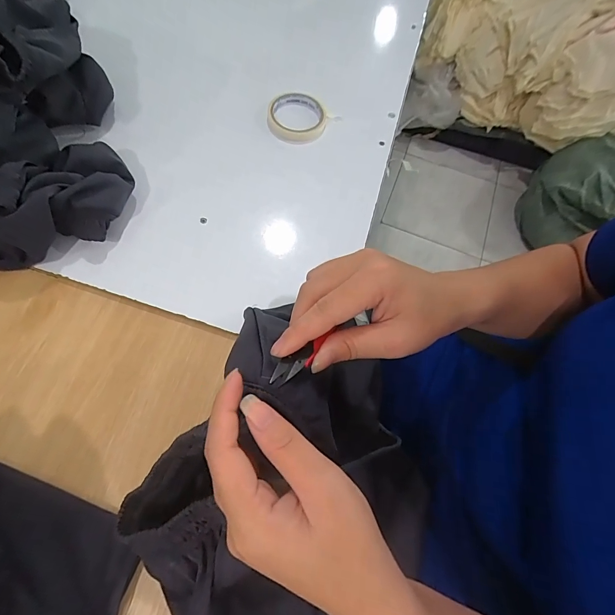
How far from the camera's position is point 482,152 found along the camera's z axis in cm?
159.7

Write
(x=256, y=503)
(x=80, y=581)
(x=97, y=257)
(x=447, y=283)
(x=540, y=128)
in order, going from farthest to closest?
(x=540, y=128), (x=97, y=257), (x=80, y=581), (x=447, y=283), (x=256, y=503)

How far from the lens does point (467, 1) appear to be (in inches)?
57.04

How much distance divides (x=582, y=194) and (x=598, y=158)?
0.871 feet

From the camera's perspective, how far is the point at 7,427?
1.174 feet

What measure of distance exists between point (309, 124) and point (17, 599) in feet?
2.10

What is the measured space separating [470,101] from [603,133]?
477mm

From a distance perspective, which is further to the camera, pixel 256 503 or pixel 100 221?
pixel 100 221

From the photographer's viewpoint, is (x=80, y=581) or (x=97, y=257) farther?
(x=97, y=257)

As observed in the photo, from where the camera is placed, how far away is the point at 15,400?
37.0cm

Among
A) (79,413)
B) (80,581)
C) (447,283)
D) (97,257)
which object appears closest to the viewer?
(447,283)

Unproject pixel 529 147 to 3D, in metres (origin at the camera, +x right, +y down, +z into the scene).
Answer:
(0.969, -0.706, 1.610)

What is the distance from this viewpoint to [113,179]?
1.374 ft

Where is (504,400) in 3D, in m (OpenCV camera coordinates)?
(0.182, 0.085, 0.353)

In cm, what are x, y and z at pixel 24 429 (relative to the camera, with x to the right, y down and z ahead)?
(-29.2, 12.5, 35.9)

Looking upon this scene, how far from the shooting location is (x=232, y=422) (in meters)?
0.19

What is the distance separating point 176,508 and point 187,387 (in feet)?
0.37

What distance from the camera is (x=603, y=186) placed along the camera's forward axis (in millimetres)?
1162

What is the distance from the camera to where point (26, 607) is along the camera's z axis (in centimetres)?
30.3

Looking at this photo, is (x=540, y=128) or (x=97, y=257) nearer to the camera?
(x=97, y=257)

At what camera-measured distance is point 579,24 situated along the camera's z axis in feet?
3.79

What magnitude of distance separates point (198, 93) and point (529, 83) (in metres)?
1.18

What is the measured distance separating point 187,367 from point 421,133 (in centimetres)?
159.9
